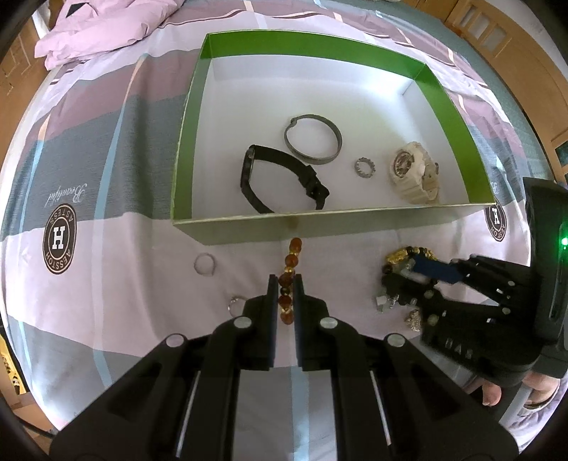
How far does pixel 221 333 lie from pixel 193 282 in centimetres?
10.3

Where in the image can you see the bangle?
(313, 144)

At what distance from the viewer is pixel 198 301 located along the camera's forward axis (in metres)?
0.158

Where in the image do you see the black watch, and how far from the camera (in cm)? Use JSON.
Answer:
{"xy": [277, 181], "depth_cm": 19.1}

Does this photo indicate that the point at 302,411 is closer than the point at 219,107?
Yes

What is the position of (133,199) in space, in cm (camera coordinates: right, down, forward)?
(-13.2, -2.4, 15.9)

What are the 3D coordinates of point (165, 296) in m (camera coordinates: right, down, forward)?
(-0.098, 0.059, 0.155)

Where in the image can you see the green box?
(320, 227)

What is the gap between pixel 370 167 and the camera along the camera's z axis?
0.679 ft

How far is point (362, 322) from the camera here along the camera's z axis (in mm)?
169

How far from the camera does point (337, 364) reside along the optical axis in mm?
57

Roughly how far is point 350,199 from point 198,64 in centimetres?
18.3

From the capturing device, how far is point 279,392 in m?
0.146

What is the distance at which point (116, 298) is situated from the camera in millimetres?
147

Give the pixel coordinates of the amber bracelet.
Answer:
[288, 273]

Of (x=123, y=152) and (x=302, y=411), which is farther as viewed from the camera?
(x=123, y=152)

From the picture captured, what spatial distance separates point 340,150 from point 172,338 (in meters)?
0.210

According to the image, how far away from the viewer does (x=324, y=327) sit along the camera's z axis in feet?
0.247

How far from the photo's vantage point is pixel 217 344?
6.6 cm

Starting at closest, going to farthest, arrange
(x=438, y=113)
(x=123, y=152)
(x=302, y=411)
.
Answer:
(x=302, y=411)
(x=123, y=152)
(x=438, y=113)

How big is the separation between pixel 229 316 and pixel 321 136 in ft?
0.620
